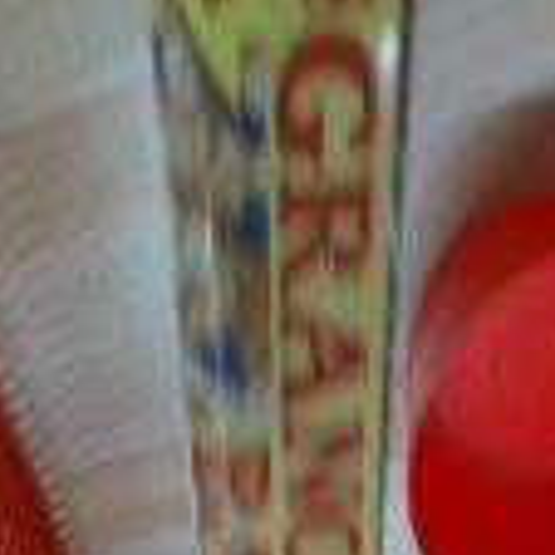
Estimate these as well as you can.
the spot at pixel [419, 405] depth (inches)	8
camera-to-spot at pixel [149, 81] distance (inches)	8
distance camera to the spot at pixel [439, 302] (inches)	9
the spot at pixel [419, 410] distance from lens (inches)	8
